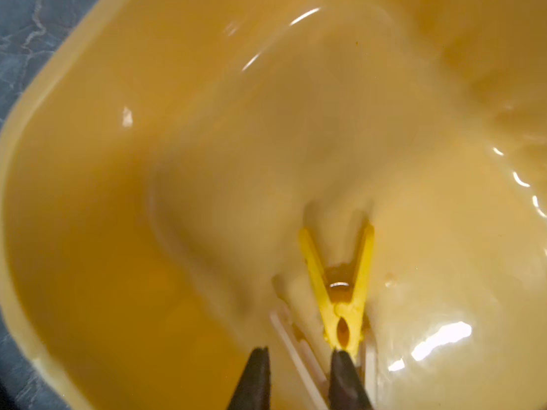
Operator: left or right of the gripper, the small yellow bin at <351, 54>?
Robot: right
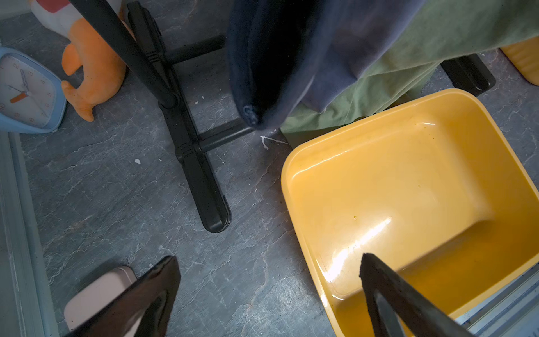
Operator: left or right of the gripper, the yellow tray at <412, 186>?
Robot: right
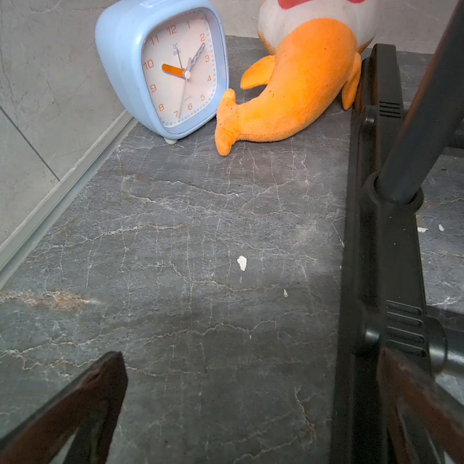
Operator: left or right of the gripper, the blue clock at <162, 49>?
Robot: left
